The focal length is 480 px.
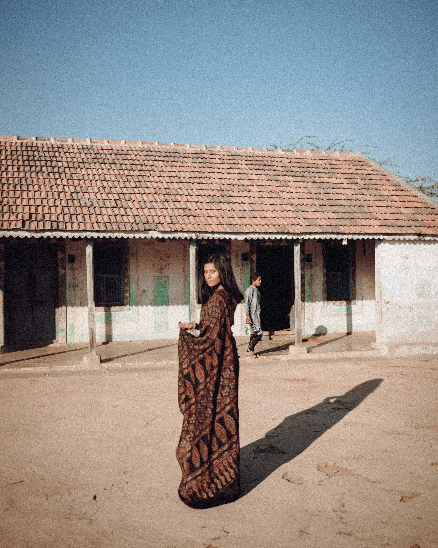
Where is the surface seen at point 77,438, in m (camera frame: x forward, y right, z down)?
(5.28, -1.56, 1.83)

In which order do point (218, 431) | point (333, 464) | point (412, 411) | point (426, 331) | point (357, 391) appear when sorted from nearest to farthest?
1. point (218, 431)
2. point (333, 464)
3. point (412, 411)
4. point (357, 391)
5. point (426, 331)

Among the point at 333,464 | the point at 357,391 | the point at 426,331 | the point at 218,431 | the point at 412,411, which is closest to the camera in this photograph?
the point at 218,431

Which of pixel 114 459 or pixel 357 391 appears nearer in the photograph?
pixel 114 459

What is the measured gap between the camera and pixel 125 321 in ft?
39.2

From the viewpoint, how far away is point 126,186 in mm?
11047

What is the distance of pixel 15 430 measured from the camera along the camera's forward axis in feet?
18.2

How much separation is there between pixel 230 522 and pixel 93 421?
2.98 m

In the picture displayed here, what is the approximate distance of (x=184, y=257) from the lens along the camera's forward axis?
12359 mm

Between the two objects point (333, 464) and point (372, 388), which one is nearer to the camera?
point (333, 464)

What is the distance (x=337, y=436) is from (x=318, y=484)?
1297mm

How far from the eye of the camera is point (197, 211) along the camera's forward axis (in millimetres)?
10406

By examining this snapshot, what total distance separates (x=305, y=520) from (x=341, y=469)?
1.05m

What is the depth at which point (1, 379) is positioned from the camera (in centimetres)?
844

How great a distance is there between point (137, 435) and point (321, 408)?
2.55 meters

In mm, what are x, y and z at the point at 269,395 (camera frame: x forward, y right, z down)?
(7148, 756, 1820)

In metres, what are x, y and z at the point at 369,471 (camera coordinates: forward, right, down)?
(4.33, 1.37, 1.80)

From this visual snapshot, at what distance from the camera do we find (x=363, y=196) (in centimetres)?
1192

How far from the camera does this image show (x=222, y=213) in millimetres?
10469

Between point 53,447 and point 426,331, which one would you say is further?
point 426,331

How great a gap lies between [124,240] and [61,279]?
179cm

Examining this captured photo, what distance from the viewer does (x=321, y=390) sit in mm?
7492

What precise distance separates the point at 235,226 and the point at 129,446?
5891 mm
